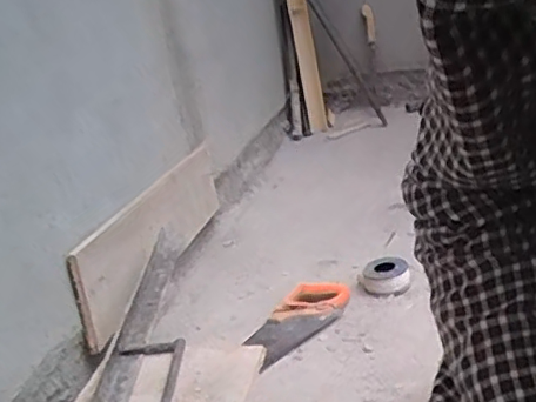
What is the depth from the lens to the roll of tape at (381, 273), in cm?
125.1
